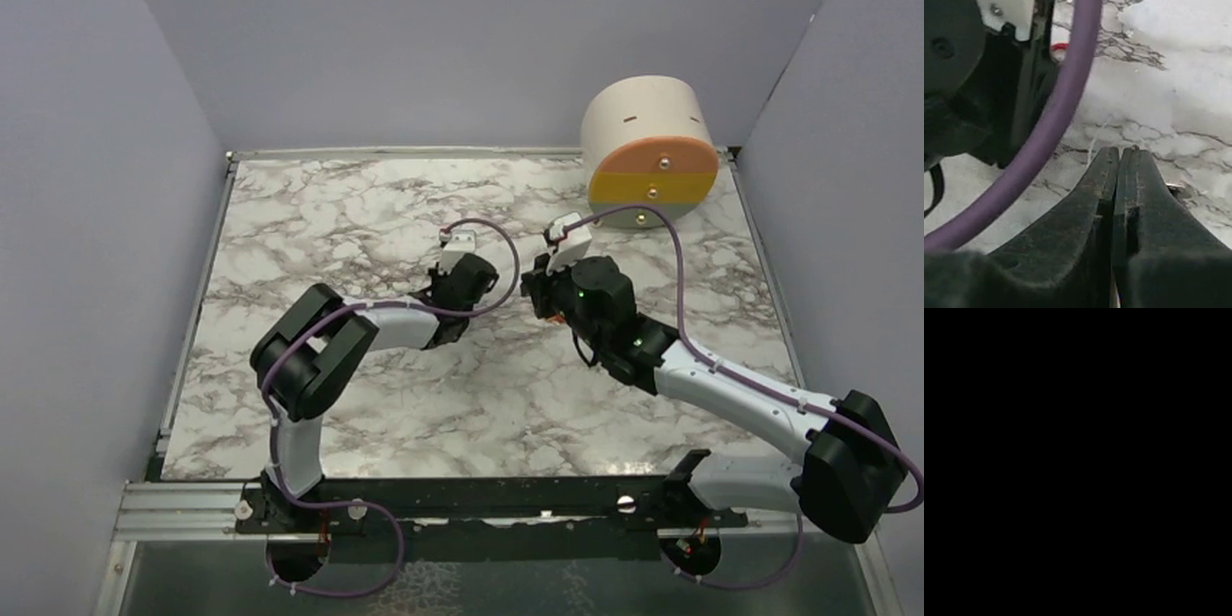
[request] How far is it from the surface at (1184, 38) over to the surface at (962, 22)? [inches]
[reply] Close to 9.3 inches.
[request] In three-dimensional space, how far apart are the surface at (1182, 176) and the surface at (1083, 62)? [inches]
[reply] Estimated: 8.7 inches.
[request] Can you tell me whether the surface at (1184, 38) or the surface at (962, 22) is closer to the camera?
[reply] The surface at (962, 22) is closer to the camera.
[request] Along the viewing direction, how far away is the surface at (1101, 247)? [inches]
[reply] That's 3.4 inches.
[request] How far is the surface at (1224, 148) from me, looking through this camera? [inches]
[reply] Estimated at 13.1 inches.
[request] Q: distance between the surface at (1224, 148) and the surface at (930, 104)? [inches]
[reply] It comes to 9.1 inches.
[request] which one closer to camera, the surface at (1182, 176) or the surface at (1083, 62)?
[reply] The surface at (1083, 62) is closer.
